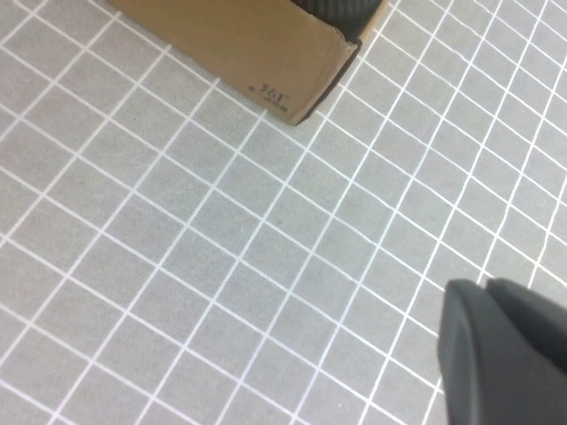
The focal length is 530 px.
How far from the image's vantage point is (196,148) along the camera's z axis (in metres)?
0.43

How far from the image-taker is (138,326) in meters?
0.38

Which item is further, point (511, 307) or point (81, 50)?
point (81, 50)

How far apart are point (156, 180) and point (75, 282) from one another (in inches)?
3.81

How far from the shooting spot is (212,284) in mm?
403

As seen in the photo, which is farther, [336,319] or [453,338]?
[336,319]

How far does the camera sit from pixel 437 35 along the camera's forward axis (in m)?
0.55

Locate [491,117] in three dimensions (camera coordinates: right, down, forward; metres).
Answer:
(0.218, -0.103, 0.544)

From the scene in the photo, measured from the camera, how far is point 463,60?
21.85 inches

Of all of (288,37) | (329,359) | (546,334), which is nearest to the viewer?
(546,334)

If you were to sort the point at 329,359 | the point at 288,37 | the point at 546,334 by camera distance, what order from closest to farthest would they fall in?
the point at 546,334 < the point at 288,37 < the point at 329,359

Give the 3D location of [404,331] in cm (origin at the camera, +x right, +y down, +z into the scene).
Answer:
(10.6, 9.4, 44.3)

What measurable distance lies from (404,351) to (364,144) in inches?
7.26

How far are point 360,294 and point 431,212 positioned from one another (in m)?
0.11

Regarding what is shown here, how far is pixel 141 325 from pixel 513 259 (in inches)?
13.42

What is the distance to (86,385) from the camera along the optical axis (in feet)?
1.17

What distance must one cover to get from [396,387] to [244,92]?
27.3 centimetres

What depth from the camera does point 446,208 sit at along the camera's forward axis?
0.49 m

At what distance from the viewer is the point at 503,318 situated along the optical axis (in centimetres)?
9.4

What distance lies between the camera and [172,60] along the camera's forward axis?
1.470 feet

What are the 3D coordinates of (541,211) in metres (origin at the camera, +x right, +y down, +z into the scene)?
(0.261, -0.008, 0.528)

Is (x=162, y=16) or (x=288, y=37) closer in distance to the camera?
(x=288, y=37)

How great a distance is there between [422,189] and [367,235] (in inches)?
3.01
